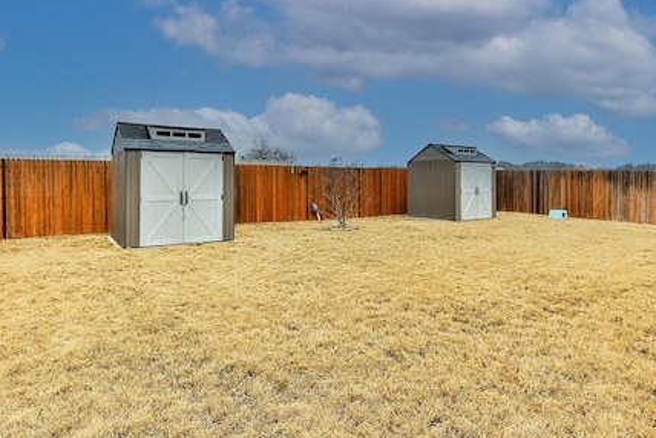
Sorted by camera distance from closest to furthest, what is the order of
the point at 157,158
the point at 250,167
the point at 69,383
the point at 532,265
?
the point at 69,383 → the point at 532,265 → the point at 157,158 → the point at 250,167

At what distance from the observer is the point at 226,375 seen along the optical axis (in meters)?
4.01

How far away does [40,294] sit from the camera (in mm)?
6550

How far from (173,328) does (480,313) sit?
3285 millimetres

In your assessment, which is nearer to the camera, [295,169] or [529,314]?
[529,314]

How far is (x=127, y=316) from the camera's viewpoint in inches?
221

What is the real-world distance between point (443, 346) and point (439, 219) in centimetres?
1212

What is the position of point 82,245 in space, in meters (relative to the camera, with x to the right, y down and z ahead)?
(-5.23, 0.57, 10.85)

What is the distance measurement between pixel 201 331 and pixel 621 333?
417 cm

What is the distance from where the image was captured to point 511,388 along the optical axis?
369 cm

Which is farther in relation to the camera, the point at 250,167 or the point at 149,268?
the point at 250,167

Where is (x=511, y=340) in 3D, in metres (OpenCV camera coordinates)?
(1.75, 1.16, 4.62)

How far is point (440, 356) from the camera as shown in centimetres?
429

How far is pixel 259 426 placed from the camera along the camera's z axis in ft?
10.6

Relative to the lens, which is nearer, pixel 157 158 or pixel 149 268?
pixel 149 268

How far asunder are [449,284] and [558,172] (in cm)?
1308

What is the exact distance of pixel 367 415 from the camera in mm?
3325

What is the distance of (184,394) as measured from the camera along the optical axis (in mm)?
3703

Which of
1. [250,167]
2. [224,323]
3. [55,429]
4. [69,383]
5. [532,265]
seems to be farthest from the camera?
[250,167]

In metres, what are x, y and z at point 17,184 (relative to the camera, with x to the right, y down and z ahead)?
(-7.24, -0.82, 11.93)

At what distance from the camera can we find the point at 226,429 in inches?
126

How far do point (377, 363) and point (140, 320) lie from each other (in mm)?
2754

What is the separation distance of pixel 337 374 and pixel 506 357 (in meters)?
1.50
